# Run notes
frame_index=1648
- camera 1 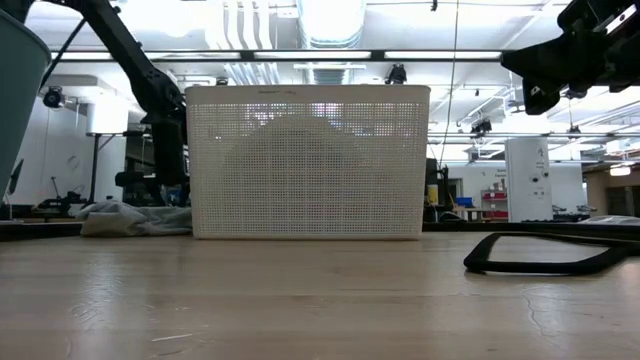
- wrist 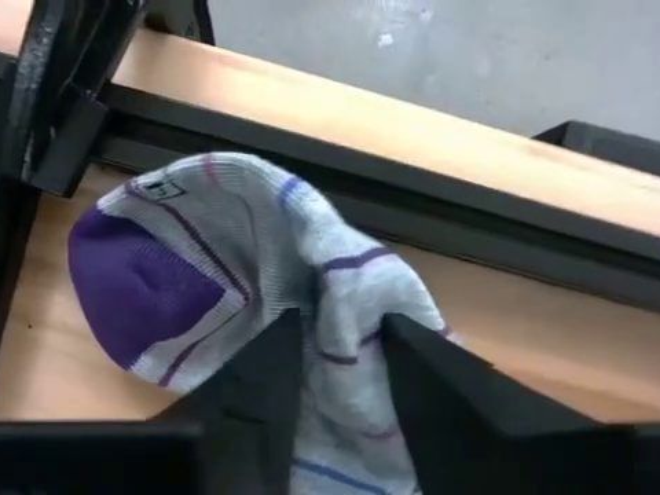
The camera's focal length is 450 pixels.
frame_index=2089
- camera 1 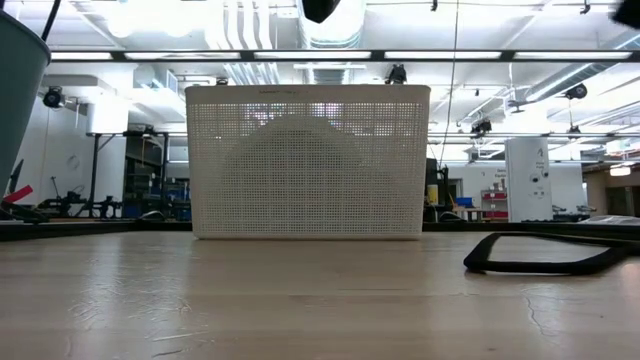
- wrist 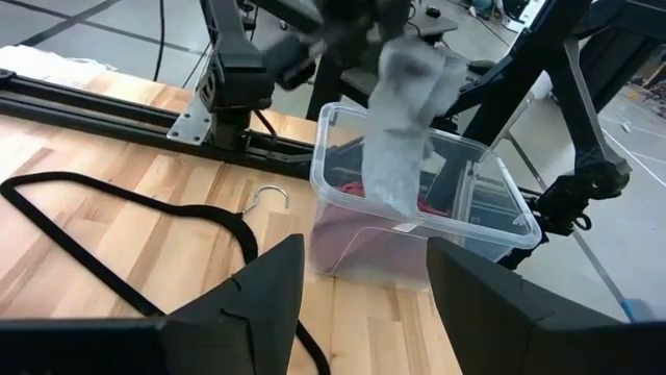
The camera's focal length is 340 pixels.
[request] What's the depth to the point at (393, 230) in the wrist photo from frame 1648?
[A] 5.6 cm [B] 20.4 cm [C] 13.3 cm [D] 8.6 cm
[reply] [C]
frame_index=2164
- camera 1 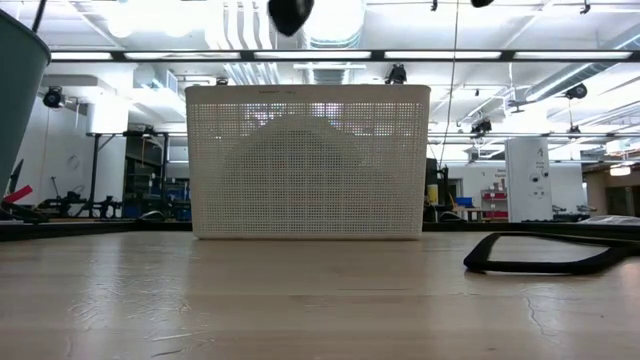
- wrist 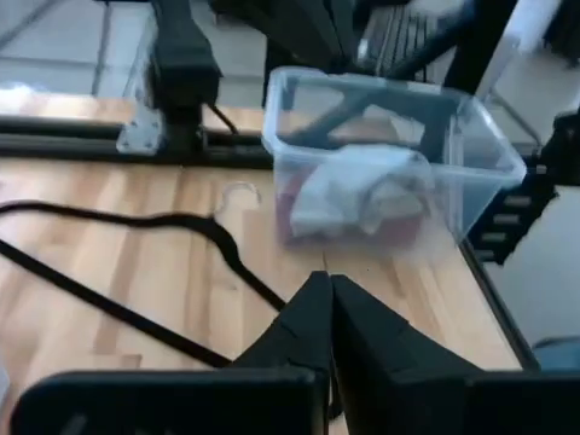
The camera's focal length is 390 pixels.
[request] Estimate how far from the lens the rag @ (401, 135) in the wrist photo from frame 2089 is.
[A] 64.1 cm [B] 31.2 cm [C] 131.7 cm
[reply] [B]
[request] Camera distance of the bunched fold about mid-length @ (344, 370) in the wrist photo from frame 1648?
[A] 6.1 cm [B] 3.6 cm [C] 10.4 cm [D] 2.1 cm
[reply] [C]
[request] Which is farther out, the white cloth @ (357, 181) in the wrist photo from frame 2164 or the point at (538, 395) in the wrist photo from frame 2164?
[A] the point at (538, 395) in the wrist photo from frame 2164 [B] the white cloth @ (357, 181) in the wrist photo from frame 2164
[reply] [B]
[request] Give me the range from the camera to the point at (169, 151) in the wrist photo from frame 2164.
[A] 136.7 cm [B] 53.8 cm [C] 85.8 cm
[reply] [B]
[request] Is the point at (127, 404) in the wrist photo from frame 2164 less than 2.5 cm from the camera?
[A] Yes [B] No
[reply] [B]
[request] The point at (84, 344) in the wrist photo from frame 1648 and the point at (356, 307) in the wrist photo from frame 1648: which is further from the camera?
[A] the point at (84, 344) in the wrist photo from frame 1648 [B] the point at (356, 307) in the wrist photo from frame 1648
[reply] [A]
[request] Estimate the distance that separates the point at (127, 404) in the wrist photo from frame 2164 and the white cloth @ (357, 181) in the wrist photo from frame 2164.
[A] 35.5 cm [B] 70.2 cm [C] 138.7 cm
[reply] [A]
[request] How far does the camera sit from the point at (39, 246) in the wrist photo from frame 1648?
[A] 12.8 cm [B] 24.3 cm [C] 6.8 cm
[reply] [A]
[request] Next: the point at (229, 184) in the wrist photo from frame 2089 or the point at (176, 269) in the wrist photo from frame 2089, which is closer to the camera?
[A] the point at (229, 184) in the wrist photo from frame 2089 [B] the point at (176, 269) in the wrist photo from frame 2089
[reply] [B]
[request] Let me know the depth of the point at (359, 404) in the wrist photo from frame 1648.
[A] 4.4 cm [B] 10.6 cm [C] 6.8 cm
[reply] [B]
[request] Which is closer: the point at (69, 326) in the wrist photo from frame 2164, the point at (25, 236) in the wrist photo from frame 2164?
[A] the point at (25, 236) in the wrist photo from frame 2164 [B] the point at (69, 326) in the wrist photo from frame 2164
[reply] [B]
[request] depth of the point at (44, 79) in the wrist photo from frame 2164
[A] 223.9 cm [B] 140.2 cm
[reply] [A]
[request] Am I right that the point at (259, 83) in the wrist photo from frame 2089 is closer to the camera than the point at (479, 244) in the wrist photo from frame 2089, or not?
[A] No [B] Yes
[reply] [A]
